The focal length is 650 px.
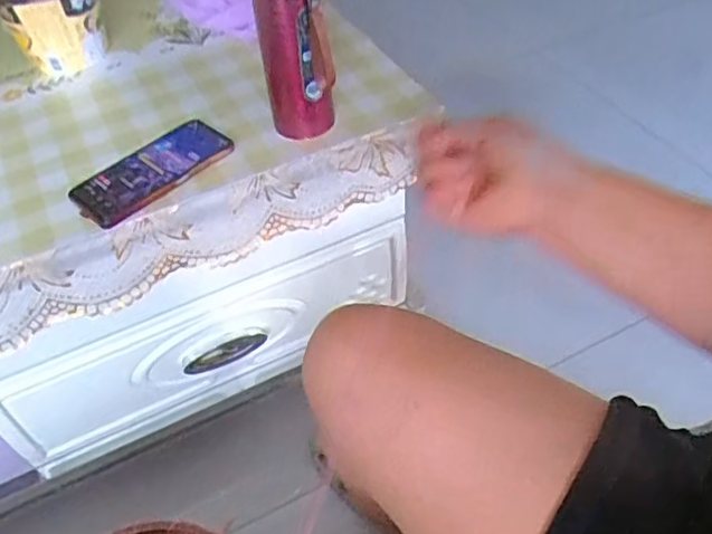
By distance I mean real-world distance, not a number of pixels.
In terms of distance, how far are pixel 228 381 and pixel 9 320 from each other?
13.52 inches

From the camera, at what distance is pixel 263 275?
0.81 meters

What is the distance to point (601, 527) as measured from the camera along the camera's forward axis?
40.1 cm

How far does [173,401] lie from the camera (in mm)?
900

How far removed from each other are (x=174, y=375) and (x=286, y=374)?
0.19 m

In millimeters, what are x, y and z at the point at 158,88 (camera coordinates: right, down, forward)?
(-244, -220, 805)

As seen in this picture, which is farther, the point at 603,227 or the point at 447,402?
the point at 447,402

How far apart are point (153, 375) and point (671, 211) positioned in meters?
0.66

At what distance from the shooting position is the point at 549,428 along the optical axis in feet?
1.53

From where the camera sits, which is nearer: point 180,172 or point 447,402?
point 447,402

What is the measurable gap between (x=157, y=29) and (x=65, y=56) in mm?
139

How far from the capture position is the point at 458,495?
17.50 inches

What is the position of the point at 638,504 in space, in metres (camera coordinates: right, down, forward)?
(0.177, 0.148, 0.408)

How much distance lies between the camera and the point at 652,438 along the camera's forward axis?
451 millimetres

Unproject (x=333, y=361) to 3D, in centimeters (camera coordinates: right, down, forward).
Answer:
(-1.7, 7.4, 51.1)

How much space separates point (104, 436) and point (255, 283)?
12.11 inches

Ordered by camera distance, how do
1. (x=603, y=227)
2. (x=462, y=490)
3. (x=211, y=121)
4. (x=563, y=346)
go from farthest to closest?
1. (x=563, y=346)
2. (x=211, y=121)
3. (x=462, y=490)
4. (x=603, y=227)

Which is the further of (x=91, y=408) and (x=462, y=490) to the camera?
(x=91, y=408)

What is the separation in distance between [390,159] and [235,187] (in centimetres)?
18.9

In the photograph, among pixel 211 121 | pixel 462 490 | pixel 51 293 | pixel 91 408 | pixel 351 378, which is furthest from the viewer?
pixel 91 408

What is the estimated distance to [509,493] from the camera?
0.44 metres

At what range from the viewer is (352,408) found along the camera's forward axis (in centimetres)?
50.0

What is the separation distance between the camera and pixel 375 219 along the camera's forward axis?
0.82 meters
